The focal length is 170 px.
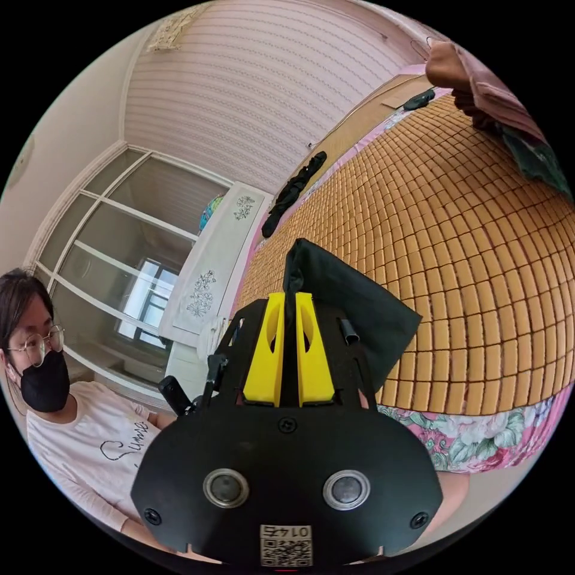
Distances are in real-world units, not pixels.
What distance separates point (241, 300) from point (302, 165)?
1498mm

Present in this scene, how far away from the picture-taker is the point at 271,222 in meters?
1.317

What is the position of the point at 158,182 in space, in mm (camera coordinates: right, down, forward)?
(-2150, -1824, 1906)

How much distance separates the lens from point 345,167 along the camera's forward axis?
0.632 m

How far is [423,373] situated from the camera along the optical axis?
0.598 feet

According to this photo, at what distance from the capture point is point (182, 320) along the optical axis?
4.408 ft

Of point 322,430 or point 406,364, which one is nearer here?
point 322,430

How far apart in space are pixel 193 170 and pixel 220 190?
0.512 m

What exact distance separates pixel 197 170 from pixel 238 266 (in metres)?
1.634

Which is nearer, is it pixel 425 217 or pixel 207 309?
pixel 425 217

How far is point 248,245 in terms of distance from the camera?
1790mm

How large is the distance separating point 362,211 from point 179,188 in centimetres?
292.4

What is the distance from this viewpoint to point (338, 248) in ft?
1.638

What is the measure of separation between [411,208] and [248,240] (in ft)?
5.661

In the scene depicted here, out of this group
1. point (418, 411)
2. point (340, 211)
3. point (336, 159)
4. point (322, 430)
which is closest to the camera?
point (322, 430)

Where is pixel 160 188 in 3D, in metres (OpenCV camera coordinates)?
(-2.180, -1.774, 2.019)

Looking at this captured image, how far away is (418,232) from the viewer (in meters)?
0.262

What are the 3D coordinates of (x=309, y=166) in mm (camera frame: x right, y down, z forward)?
(161, -961, 1051)

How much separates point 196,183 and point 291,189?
6.230ft

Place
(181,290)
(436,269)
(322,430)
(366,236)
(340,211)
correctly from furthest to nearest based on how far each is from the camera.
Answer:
(181,290)
(340,211)
(366,236)
(436,269)
(322,430)

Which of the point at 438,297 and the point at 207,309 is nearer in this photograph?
the point at 438,297

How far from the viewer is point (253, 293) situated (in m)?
1.116

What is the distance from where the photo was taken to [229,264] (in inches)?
64.86
